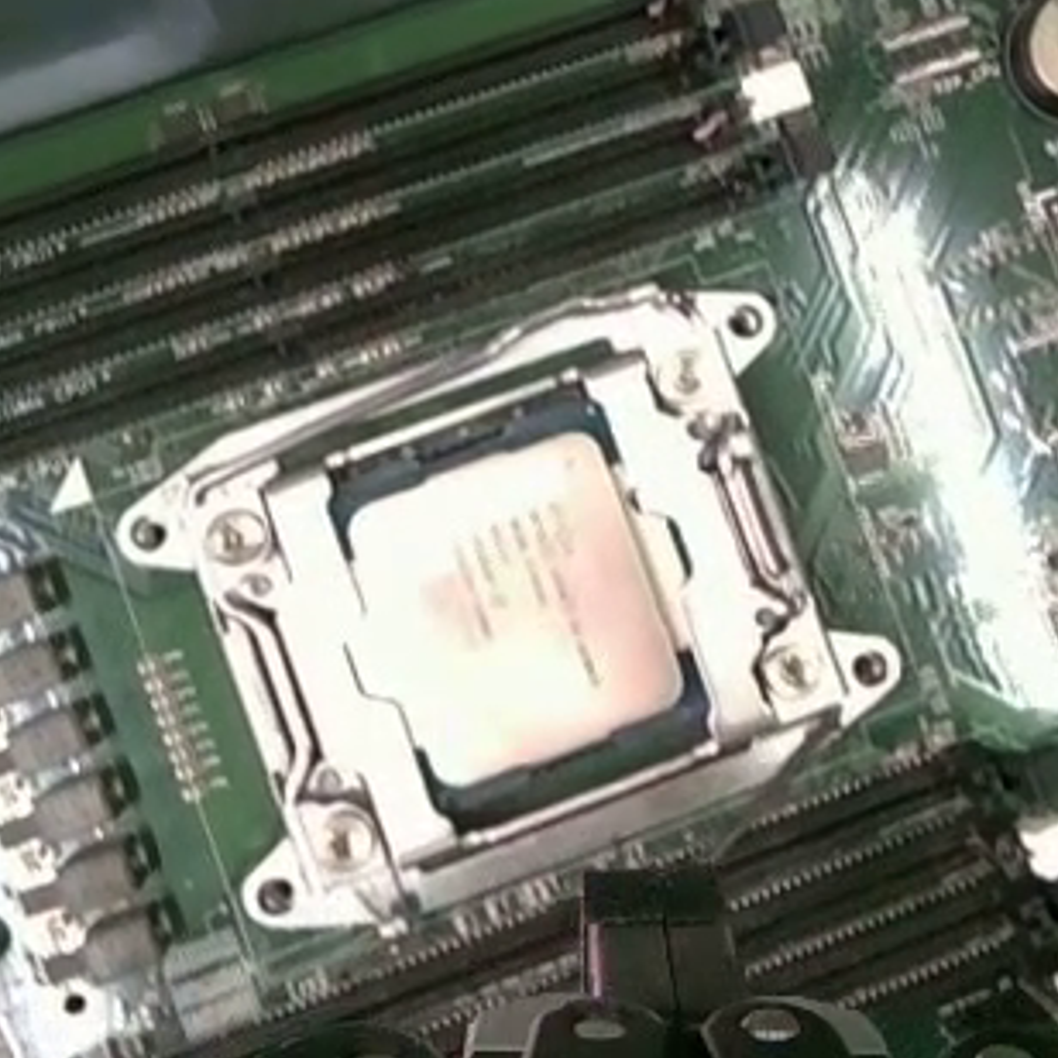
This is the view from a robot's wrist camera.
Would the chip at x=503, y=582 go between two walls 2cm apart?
no

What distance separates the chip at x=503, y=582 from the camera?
19.5cm

